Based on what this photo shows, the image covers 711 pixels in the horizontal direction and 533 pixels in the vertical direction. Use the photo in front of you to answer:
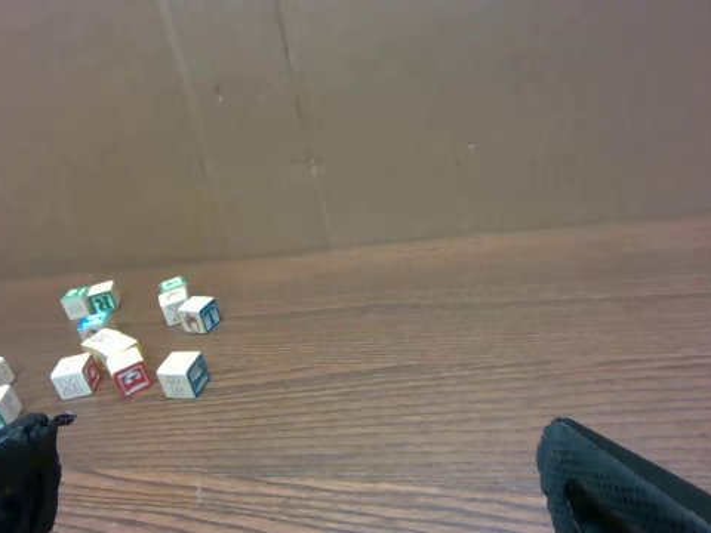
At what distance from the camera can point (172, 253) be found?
0.710m

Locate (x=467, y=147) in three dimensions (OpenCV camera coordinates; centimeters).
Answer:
(12.9, -13.9, 57.3)

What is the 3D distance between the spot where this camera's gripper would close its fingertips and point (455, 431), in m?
0.265

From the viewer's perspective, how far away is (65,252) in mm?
751

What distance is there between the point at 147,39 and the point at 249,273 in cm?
31.8

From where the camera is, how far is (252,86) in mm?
575

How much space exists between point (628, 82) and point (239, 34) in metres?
0.426

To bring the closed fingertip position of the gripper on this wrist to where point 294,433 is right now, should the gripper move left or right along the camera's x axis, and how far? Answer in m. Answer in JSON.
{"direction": "left", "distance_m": 0.037}

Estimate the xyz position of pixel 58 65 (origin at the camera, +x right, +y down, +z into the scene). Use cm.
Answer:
(-39.8, -27.0, 60.4)

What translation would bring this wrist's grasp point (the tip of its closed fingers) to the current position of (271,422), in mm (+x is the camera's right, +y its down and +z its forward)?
(-56, 87, 275)

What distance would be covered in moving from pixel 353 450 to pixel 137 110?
0.523 metres

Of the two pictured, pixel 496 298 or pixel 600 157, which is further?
pixel 600 157

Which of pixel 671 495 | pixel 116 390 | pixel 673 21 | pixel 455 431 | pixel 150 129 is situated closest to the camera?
pixel 671 495

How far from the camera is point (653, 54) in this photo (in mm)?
508

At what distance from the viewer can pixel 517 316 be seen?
1.460 feet

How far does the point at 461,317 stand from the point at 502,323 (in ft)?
0.123

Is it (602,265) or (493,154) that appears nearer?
(602,265)

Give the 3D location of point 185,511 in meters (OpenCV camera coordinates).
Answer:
(-0.112, 0.162, 0.306)

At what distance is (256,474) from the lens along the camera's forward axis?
32.6 centimetres

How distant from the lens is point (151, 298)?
616mm

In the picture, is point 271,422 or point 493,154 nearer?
point 271,422

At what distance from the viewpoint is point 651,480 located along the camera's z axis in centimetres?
7.1

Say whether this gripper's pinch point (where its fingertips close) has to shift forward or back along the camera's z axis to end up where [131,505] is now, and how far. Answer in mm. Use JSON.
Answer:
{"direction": "forward", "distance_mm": 221}

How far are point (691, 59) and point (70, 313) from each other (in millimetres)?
749

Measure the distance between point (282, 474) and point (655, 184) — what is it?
509 millimetres

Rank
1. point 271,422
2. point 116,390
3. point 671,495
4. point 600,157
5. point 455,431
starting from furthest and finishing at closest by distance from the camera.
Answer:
point 600,157 > point 116,390 > point 271,422 > point 455,431 > point 671,495

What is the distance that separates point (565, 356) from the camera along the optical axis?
388mm
